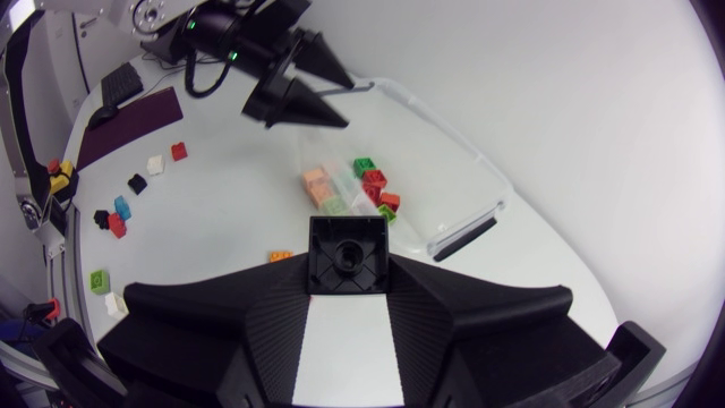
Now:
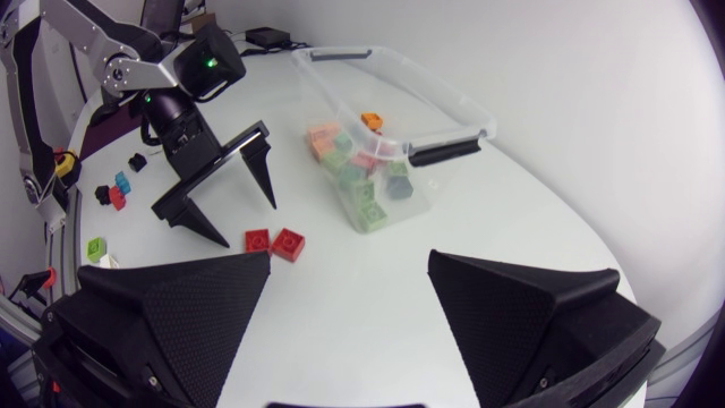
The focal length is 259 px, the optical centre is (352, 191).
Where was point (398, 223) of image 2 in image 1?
hidden
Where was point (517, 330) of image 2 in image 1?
on the gripper
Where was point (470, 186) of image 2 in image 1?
hidden
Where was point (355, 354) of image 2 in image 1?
[360, 401]
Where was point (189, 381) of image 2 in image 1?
on the gripper
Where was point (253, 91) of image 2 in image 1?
hidden
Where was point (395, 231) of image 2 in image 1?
hidden
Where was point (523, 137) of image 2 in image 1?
[535, 177]
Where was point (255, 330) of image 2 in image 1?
hidden
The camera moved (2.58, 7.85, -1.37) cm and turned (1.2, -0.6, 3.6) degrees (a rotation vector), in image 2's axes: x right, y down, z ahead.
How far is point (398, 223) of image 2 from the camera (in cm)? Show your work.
Same point in image 1: hidden, so can't triangulate
Depth by eye ≈ 37.6 cm
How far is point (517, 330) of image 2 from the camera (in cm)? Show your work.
Same point in image 1: it moves with the camera, so can't triangulate
Depth by eye ≈ 4.5 cm
